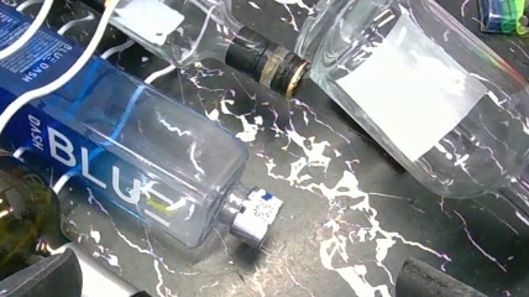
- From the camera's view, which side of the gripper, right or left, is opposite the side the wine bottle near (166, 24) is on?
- Right
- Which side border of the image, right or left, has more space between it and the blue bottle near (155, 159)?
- Right
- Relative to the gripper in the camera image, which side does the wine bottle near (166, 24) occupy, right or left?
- Left
